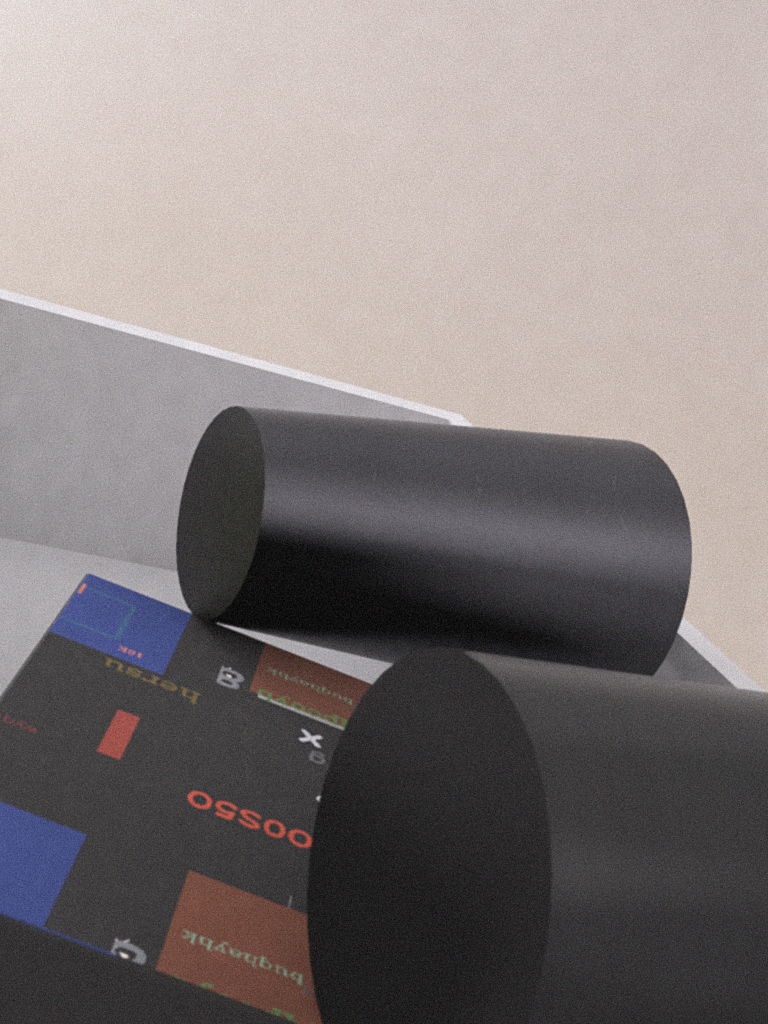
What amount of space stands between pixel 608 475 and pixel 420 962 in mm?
182

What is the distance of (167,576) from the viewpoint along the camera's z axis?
0.51 metres

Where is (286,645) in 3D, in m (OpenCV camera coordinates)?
(-0.030, 0.041, 0.499)

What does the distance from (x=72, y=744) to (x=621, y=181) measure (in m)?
0.59

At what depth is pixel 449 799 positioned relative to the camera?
0.22 m

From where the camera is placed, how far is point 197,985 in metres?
0.24

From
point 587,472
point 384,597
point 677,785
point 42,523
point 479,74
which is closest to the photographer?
point 677,785

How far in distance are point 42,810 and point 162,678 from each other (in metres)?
0.07

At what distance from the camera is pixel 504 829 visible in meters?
0.21

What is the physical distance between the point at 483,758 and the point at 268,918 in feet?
0.22

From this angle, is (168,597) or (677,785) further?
(168,597)

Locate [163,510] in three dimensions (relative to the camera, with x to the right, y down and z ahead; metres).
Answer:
(-0.069, 0.000, 0.508)

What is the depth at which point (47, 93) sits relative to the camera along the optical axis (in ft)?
2.79

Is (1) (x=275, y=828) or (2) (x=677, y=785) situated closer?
(2) (x=677, y=785)

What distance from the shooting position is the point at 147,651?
1.112ft

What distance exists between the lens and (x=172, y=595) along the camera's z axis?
1.642 ft

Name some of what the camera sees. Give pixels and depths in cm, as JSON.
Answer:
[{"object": "mug", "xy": [542, 849], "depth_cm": 20.2}]

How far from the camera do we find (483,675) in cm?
22.0
